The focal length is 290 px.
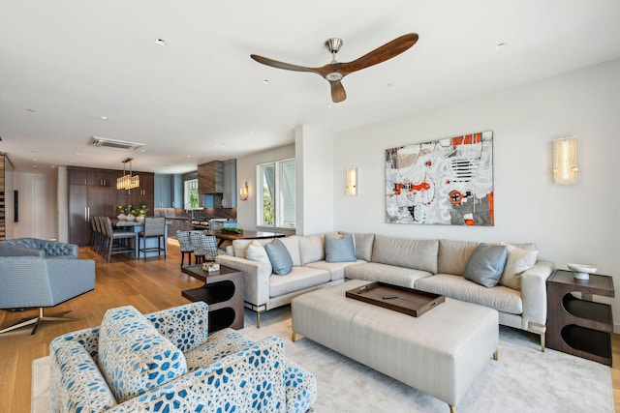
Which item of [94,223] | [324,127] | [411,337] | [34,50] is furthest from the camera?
[94,223]

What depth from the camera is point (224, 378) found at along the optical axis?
1.07 meters

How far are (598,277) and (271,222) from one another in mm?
5646

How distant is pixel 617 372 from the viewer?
7.48 ft

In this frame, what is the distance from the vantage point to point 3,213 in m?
6.50

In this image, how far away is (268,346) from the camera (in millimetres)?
1256

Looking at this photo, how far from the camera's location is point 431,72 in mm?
3104

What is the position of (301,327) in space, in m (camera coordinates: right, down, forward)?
(-0.08, 1.13, 2.73)

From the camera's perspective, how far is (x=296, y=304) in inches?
110

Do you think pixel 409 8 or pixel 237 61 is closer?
pixel 409 8

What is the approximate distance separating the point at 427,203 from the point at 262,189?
429 cm

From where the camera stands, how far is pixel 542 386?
213 cm

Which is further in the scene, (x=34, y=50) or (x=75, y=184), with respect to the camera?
(x=75, y=184)

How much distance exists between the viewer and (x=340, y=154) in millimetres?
5512

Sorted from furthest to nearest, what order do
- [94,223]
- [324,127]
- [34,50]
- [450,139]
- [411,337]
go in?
1. [94,223]
2. [324,127]
3. [450,139]
4. [34,50]
5. [411,337]

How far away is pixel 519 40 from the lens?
2.54 m

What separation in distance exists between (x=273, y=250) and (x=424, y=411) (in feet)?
7.46

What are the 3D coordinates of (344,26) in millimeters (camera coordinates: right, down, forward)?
(269, -1410, 2293)

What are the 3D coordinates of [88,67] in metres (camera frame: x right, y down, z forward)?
(-2.20, -1.39, 2.91)

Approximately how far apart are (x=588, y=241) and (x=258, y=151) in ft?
20.2

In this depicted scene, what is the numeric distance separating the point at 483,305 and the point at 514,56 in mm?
2437

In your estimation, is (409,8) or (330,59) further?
(330,59)

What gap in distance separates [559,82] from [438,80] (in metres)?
1.28
